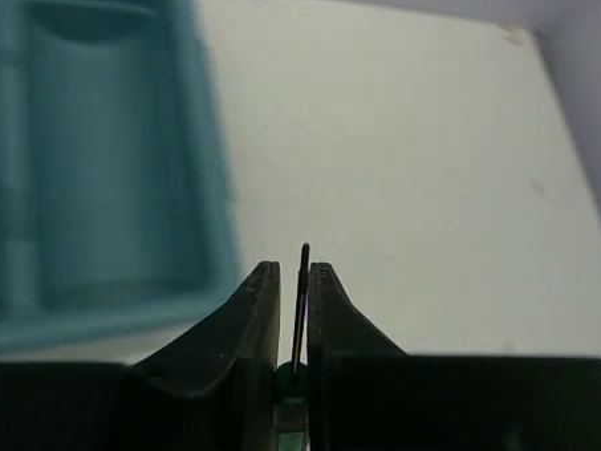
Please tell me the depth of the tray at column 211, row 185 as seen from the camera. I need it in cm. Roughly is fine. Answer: 41 cm
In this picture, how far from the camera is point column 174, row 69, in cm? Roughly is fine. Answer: 45 cm
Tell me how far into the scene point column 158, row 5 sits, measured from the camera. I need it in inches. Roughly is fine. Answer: 17 in
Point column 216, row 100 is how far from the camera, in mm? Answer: 504 mm
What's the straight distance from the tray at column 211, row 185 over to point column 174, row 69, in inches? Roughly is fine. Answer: 5 in
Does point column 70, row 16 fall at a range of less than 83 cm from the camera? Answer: yes
